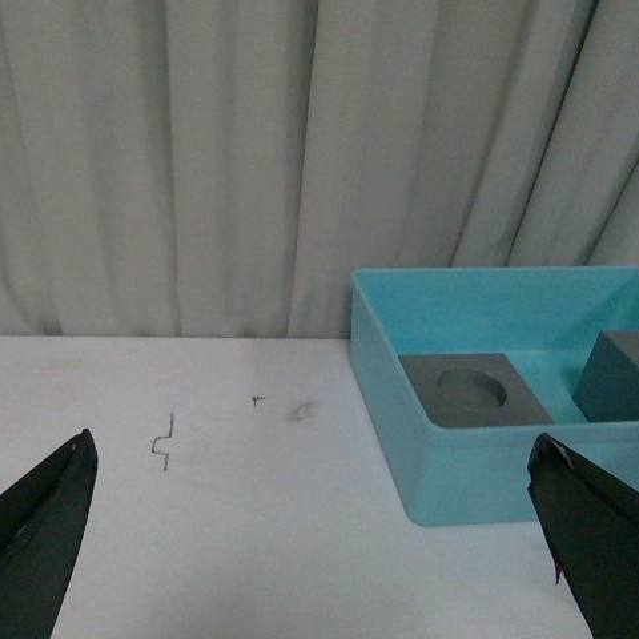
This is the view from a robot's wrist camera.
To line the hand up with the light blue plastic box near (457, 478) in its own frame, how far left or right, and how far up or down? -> 5.1 inches to the right / 7.8 inches down
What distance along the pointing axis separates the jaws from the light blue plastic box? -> 7.2 inches
